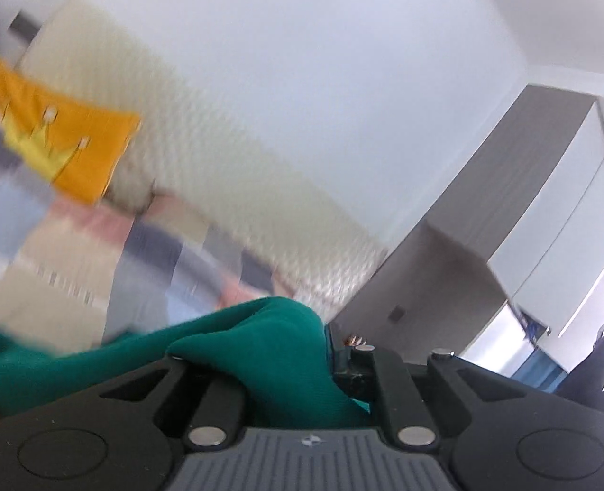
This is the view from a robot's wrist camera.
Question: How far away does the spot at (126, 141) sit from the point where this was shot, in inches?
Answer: 41.3 inches

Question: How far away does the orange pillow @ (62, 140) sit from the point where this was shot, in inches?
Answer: 34.9 inches

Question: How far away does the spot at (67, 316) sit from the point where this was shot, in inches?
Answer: 21.9 inches

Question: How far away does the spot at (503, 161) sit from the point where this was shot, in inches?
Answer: 59.5 inches

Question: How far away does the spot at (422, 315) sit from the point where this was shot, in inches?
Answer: 72.6 inches

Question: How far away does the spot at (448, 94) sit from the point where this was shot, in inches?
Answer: 61.2 inches

